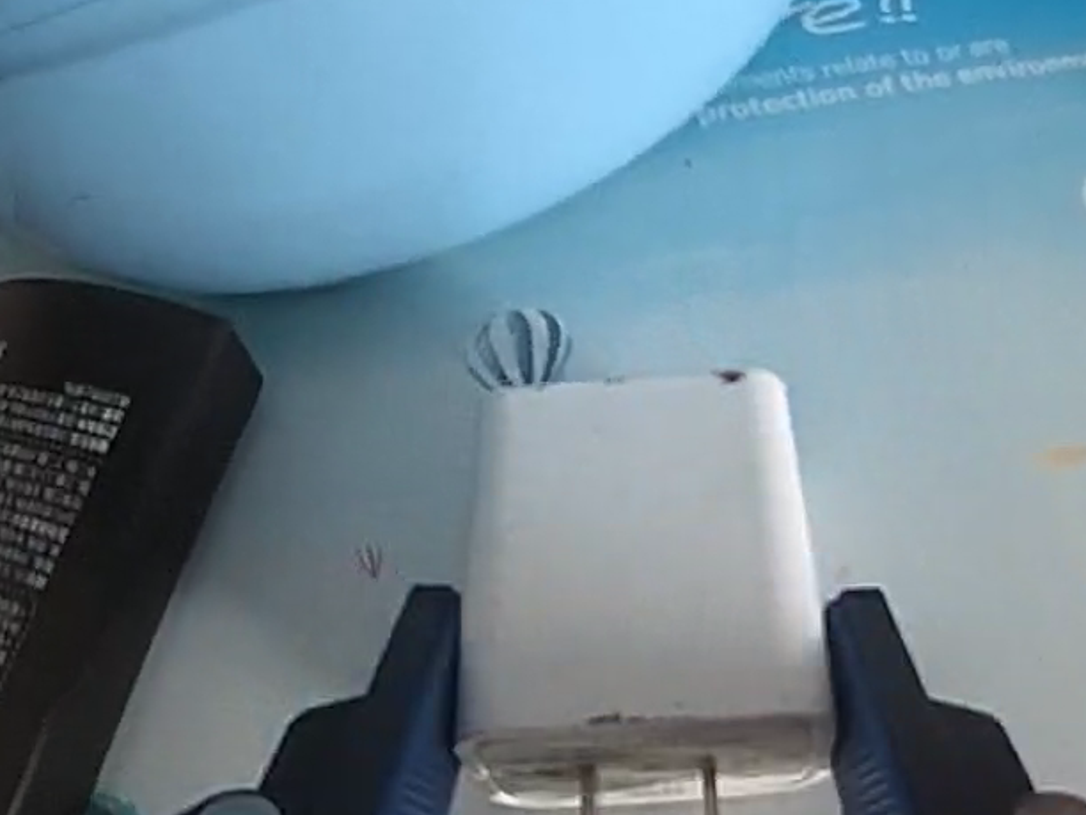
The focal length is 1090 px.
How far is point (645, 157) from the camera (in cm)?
18.7
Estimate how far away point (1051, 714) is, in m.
0.119
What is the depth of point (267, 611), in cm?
14.1
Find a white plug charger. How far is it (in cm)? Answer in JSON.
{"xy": [645, 641], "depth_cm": 10.7}
